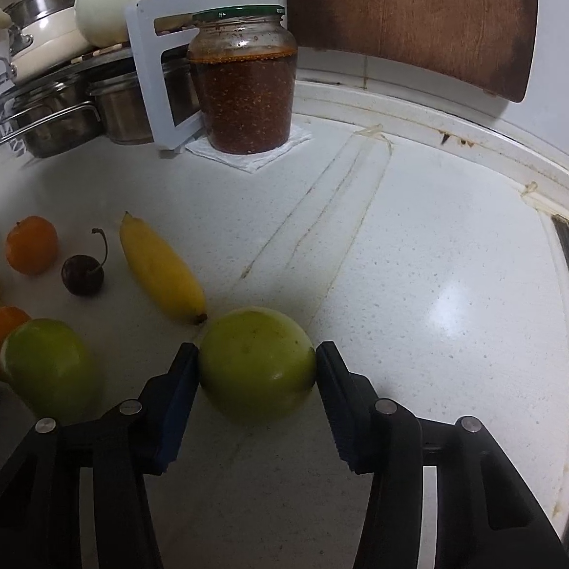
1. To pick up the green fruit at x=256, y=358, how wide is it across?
0.042 metres.
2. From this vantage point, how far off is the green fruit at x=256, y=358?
0.098 metres.
